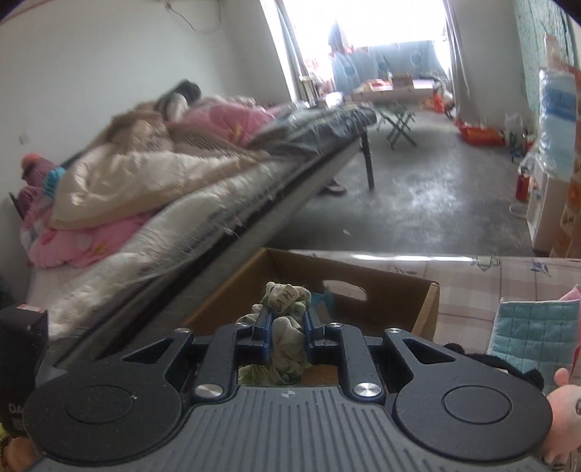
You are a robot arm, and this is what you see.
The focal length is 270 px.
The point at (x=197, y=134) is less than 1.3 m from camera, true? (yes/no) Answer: Yes
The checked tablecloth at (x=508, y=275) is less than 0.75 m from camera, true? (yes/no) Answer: Yes
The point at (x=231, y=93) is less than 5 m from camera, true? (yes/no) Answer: Yes
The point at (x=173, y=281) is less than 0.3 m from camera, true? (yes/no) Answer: No
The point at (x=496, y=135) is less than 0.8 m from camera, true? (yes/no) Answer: No
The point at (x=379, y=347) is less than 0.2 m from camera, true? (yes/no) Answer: Yes
